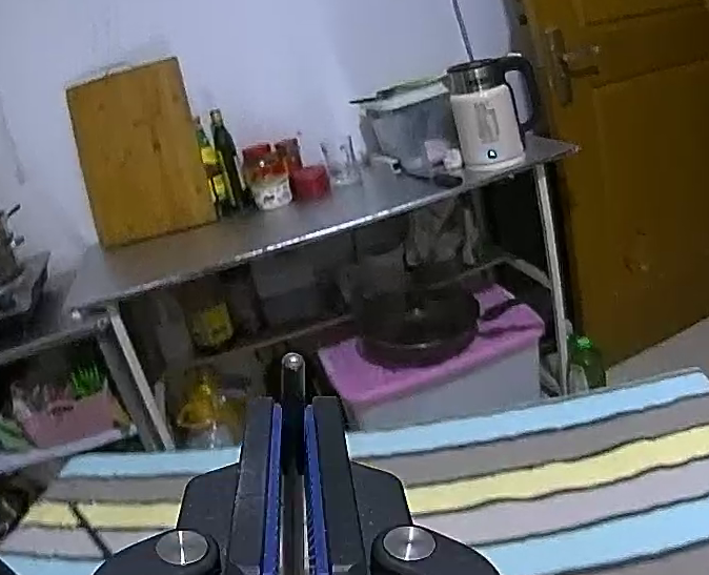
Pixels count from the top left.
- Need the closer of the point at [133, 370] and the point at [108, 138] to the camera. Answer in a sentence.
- Between the point at [133, 370] and the point at [108, 138], the one that comes first in depth is the point at [133, 370].
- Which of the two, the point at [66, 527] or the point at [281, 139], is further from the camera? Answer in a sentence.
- Of the pair the point at [66, 527] and the point at [281, 139], the one farther out is the point at [281, 139].
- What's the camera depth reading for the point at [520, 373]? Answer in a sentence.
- The distance between the lens and the point at [520, 373] is 1.56 meters.
